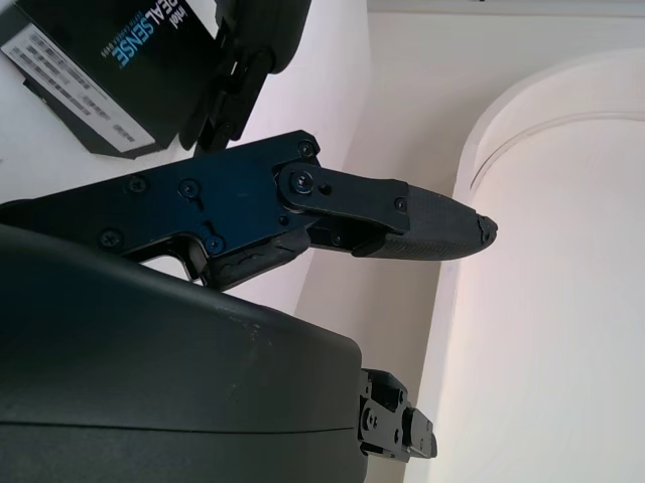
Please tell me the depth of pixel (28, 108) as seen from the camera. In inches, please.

Around 8.5 in.

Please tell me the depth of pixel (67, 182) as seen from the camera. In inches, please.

Around 9.4 in.

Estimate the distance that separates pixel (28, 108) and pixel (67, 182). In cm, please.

It comes to 4.5 cm.

